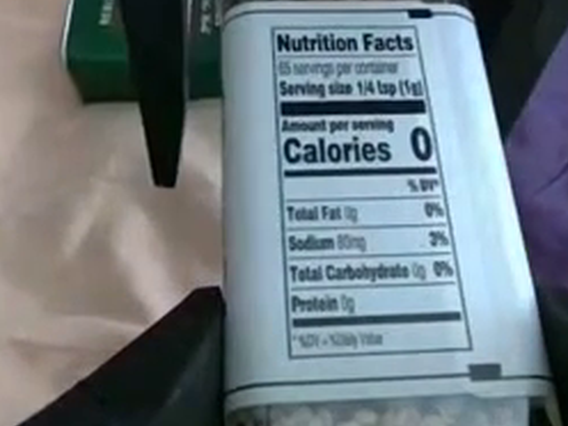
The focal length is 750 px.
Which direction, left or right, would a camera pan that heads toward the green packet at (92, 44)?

left

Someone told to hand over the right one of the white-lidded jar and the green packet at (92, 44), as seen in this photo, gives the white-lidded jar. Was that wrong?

no

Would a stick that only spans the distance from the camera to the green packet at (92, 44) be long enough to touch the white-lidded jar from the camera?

yes

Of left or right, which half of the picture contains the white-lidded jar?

right

